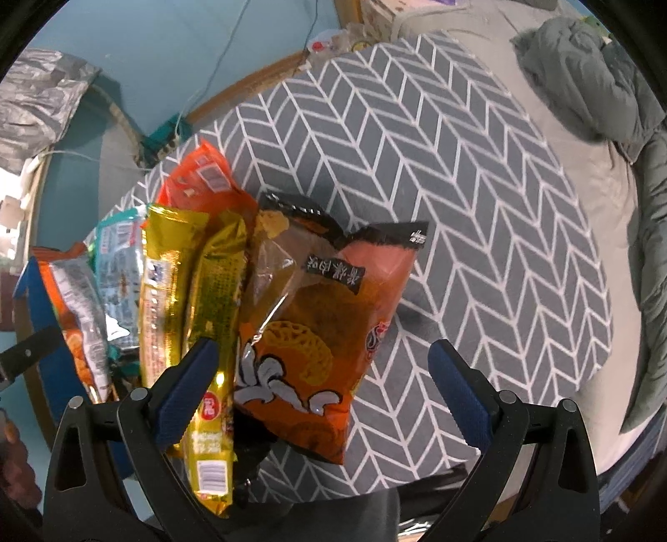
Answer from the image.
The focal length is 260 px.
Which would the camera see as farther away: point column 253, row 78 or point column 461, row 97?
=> Point column 253, row 78.
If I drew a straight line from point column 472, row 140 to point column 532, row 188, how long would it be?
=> 2.5 inches.
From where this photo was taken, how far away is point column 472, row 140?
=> 6.4 inches.
